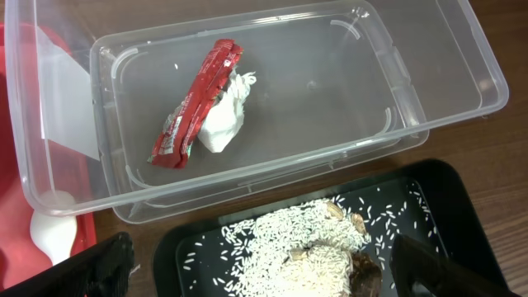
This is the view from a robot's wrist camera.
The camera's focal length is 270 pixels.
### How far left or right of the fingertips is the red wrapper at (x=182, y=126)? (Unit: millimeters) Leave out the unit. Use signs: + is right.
-63

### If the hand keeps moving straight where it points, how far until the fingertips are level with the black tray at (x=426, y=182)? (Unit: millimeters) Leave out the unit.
154

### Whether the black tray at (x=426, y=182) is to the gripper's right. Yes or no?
yes

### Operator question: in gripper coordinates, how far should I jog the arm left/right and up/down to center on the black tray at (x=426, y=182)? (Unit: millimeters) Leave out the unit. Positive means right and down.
[162, 70]

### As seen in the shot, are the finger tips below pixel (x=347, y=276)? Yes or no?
no

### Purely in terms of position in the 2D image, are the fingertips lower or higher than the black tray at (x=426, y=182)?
lower

